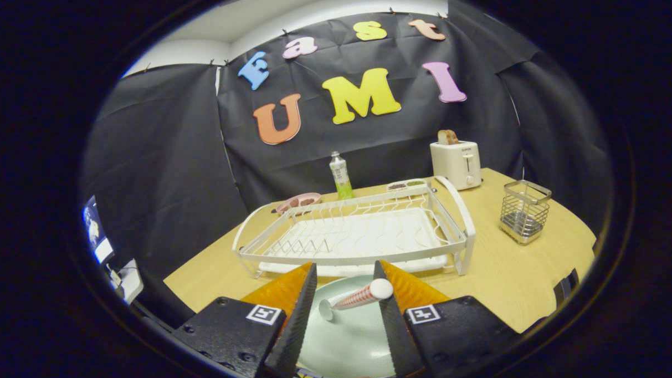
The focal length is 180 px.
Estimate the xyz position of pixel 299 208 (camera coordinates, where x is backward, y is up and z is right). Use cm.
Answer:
(-52.2, -6.4, -10.8)

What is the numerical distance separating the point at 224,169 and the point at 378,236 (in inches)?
41.01

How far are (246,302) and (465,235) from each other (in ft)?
0.820

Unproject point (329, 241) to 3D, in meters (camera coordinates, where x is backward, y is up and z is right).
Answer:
(-0.389, -0.137, -0.015)

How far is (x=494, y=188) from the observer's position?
0.415 metres

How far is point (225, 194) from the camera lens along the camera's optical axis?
957mm

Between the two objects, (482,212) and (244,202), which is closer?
(482,212)

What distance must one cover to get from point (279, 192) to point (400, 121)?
79.2 centimetres

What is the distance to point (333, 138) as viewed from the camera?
857 mm

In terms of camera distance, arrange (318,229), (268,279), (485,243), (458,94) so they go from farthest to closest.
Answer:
(458,94), (318,229), (268,279), (485,243)

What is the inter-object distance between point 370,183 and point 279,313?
842mm

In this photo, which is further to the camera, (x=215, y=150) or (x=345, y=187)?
(x=215, y=150)

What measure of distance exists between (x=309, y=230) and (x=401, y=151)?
603mm

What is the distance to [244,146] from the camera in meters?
0.975

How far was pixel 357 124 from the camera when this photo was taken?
811mm

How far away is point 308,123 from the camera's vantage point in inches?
33.95

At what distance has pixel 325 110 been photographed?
2.703 feet

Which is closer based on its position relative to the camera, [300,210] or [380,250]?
[380,250]

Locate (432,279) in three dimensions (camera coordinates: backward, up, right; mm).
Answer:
(-199, -152, 140)

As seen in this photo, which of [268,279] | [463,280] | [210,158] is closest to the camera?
[463,280]

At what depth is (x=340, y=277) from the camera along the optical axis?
0.267m

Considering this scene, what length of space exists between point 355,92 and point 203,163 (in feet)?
3.177

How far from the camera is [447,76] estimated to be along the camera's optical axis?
23.46 inches
